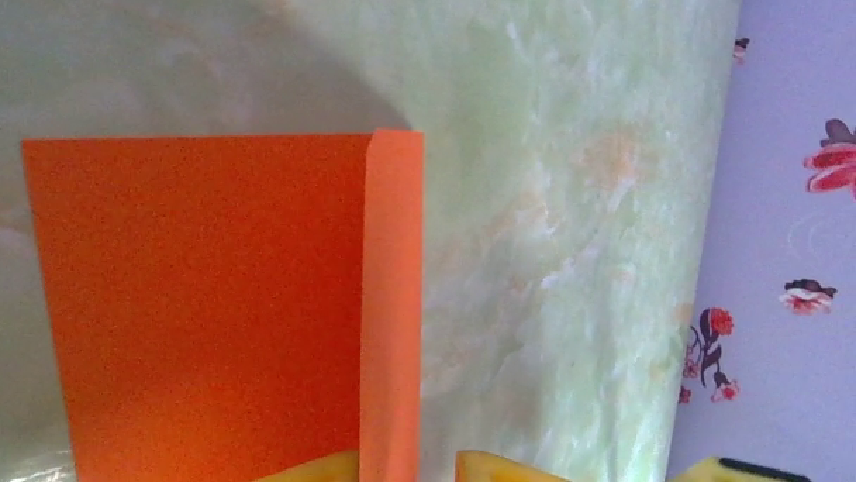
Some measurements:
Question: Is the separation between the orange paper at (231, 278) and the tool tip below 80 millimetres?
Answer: yes

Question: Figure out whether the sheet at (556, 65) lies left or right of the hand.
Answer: right

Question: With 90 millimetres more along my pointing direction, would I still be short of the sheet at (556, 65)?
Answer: yes

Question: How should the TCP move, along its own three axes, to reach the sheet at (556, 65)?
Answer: right by 58 millimetres; up by 35 millimetres; forward by 173 millimetres

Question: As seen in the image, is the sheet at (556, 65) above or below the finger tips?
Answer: above

